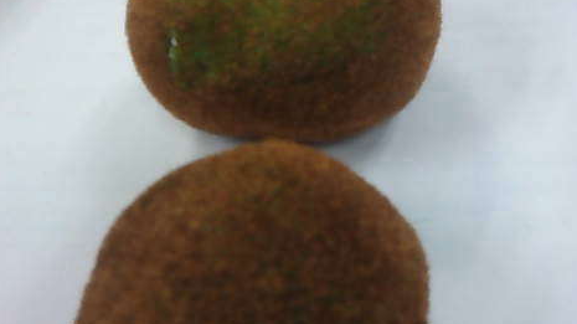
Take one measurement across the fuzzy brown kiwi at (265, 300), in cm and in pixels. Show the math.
Real size ≈ 4.9 cm
Edge pixels: (83, 300), (427, 300)
Size in the image = 427 - 83 = 344 px
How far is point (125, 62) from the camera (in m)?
0.172
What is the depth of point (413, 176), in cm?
13.6
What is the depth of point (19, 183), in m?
0.154
